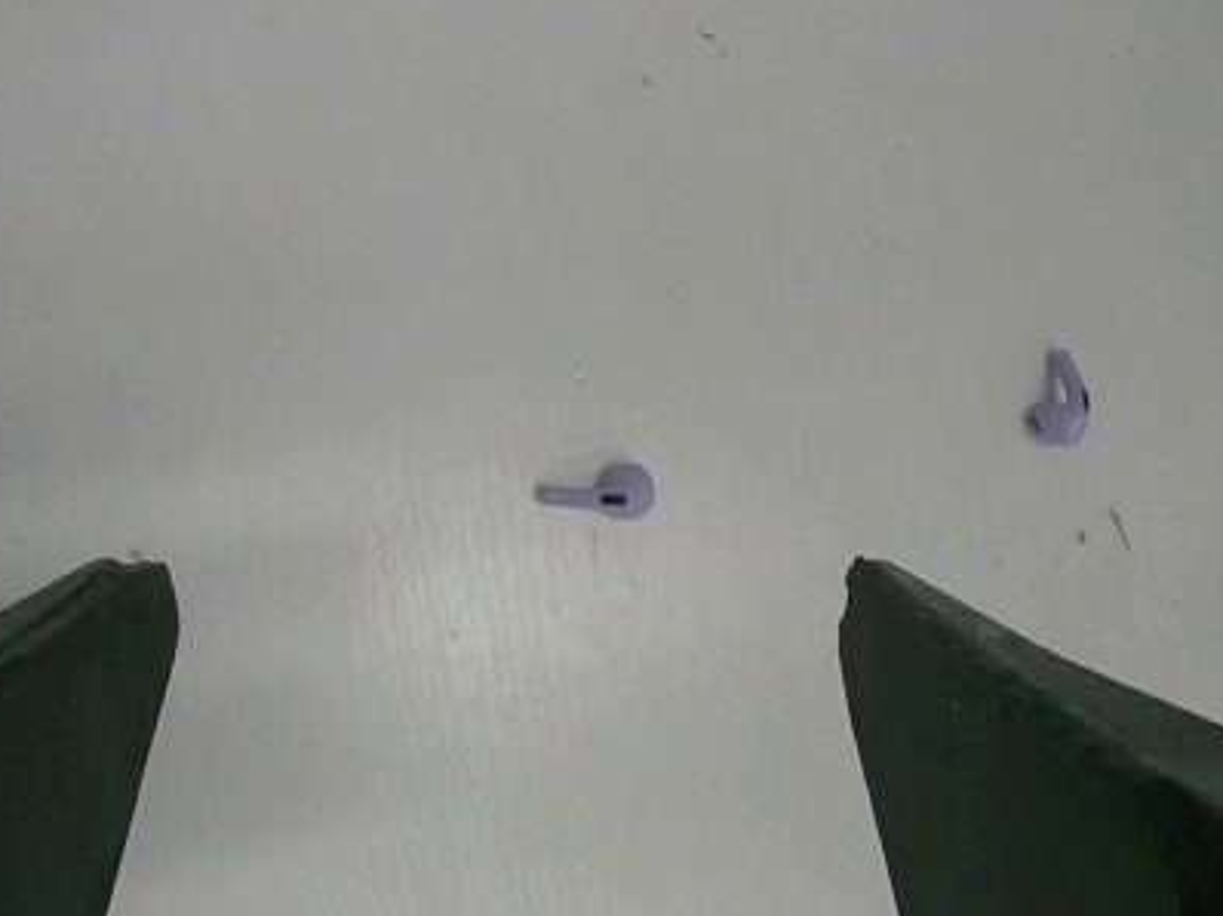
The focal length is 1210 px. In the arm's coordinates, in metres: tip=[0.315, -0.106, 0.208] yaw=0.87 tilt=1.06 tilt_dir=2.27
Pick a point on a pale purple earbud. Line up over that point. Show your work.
Pale purple earbud: at (622, 496)
Going straight down, the gripper lands at: (298, 610)
Offset right in the picture ≈ 0.092 m
Offset up in the picture ≈ 0.034 m
Picture right, in the arm's axes = (cos(yaw), sin(yaw)) = (cos(0.87), sin(0.87)) = (0.645, 0.764)
Picture up, in the arm's axes = (-sin(yaw), cos(yaw)) = (-0.764, 0.645)
Move = offset right × picture right + offset up × picture up = 0.092 × (0.645, 0.764) + 0.034 × (-0.764, 0.645) = (0.033, 0.092) m
Goal = tip + move = (0.315, -0.106) + (0.033, 0.092) = (0.348, -0.014) m
Length of the move = √(0.033² + 0.092²) = 0.098 m
Already lined up (within 0.02 m)? 0.098 ≥ 0.02, so no
